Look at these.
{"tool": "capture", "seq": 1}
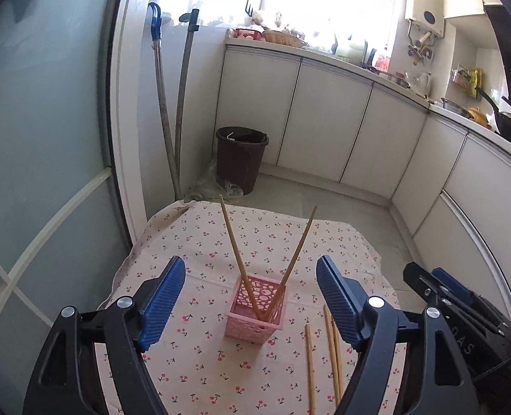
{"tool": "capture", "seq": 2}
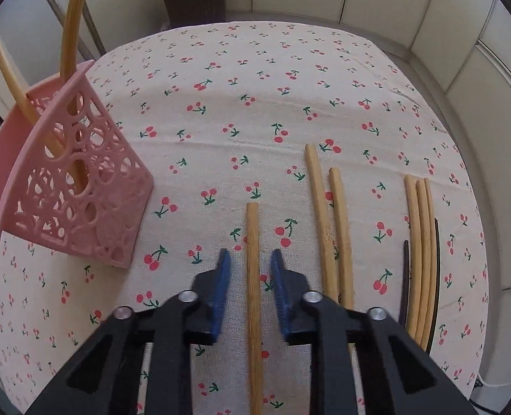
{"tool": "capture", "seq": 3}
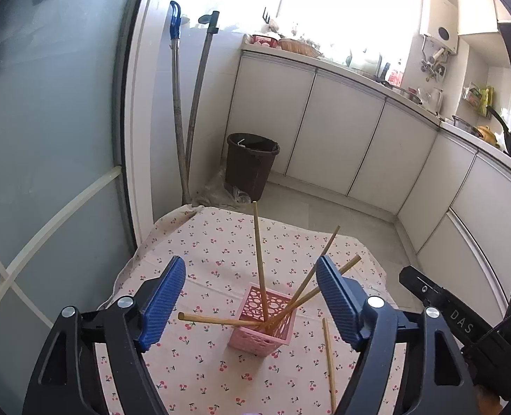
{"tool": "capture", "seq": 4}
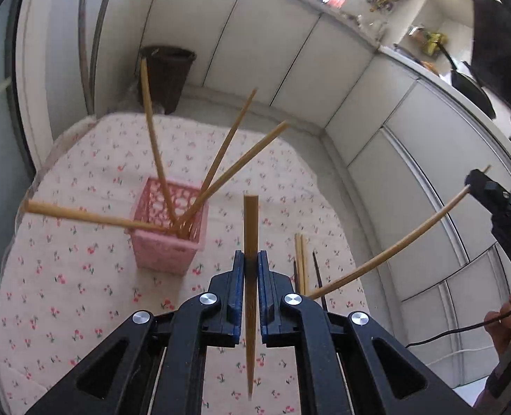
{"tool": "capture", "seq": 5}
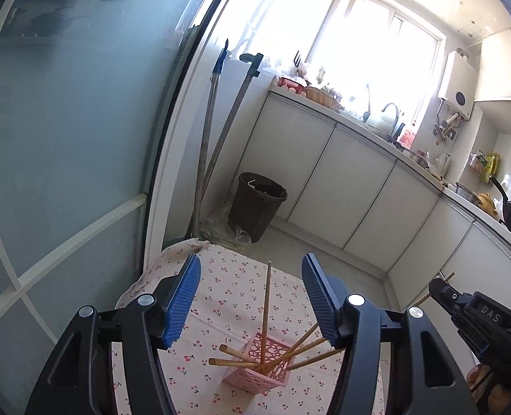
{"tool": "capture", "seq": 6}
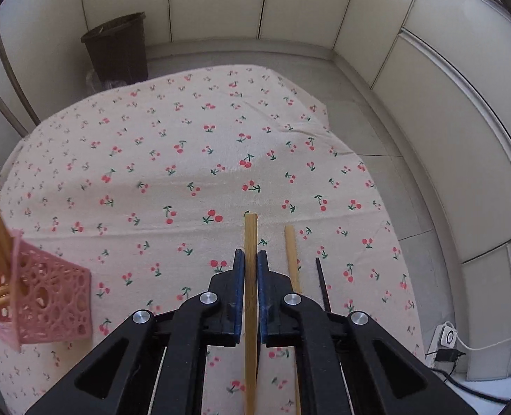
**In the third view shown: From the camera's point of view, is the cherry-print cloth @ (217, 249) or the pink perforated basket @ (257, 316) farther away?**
the cherry-print cloth

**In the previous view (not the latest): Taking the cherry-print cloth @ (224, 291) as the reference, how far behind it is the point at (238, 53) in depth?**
8.9 cm

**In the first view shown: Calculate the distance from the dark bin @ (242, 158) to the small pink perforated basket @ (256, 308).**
76.8 cm

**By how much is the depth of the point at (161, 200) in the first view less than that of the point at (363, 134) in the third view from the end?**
23.1 cm

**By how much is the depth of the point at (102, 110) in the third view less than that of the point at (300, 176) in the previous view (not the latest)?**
94.3 cm

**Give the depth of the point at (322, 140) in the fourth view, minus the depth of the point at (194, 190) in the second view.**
121.2 cm

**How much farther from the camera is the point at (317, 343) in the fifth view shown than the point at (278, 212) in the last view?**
5.7 cm

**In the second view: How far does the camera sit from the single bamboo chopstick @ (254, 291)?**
11.8 cm

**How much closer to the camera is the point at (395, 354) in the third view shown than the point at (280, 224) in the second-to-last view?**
100.9 cm

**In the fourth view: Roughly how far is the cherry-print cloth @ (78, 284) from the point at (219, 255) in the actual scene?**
20.5 cm

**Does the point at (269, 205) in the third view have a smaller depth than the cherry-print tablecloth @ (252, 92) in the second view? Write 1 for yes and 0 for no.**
0

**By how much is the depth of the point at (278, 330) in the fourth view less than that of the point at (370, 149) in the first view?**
103.3 cm

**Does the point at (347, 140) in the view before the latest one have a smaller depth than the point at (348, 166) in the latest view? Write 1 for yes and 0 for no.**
0

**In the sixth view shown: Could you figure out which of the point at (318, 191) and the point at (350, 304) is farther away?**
the point at (318, 191)

